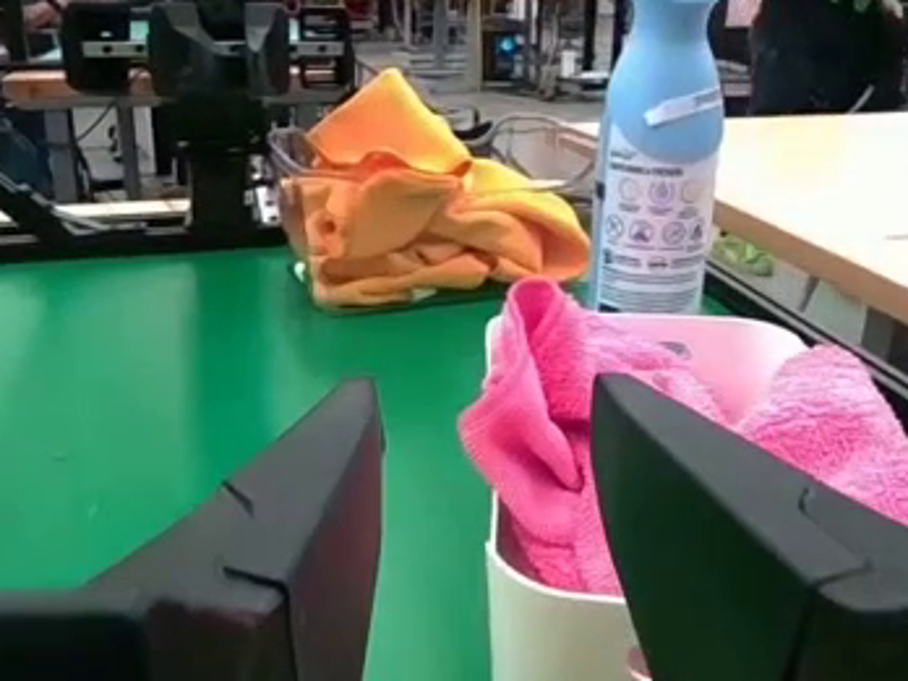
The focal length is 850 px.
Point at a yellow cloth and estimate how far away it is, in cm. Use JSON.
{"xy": [429, 217], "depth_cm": 59.9}
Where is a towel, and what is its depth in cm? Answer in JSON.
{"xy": [823, 423], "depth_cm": 26.2}
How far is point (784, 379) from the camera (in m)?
0.288
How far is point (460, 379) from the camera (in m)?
0.515
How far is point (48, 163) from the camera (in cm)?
221.9
